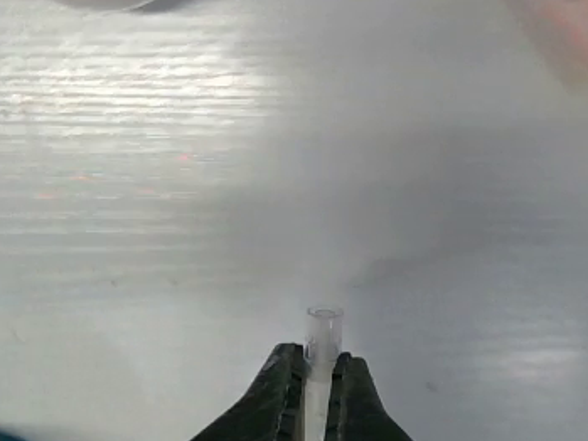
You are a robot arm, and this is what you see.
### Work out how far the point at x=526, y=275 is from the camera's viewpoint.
0.177 m

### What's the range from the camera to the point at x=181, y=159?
0.173 m

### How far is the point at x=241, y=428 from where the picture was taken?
0.095 m

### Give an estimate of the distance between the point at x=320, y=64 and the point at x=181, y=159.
0.042 m

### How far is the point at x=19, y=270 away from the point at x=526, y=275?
0.136 m

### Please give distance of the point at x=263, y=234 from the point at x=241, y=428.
0.086 m

